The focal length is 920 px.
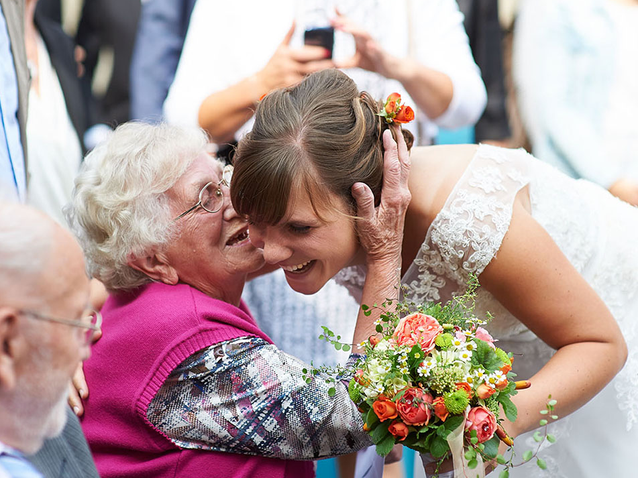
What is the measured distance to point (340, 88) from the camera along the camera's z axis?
7.05 ft

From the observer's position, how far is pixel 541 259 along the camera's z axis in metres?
2.15

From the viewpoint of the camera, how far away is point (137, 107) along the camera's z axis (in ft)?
14.2

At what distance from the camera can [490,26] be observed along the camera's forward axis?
14.6ft

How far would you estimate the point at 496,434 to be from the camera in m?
1.94

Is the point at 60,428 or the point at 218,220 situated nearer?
the point at 60,428

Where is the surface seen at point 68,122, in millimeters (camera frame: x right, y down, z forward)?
(-1158, -540, 4214)

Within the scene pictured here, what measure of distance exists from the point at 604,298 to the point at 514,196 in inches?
20.7

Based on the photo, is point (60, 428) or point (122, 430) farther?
point (122, 430)

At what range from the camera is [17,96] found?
301 cm

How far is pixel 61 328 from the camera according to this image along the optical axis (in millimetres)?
1487

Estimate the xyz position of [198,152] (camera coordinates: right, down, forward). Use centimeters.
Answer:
(-31, -22, 238)

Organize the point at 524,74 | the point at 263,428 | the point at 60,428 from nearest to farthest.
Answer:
the point at 60,428 → the point at 263,428 → the point at 524,74

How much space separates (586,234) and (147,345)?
1237 mm

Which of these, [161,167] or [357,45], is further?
[357,45]

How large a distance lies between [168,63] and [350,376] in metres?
2.54

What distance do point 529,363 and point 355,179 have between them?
0.84 m

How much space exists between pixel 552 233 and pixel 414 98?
1154 mm

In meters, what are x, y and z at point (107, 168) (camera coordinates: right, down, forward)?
(-0.53, -0.18, 2.28)

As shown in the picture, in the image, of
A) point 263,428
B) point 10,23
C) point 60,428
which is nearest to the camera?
point 60,428

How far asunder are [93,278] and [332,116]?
81 centimetres

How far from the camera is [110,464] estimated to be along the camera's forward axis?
6.94 feet

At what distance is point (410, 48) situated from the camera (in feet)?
11.7
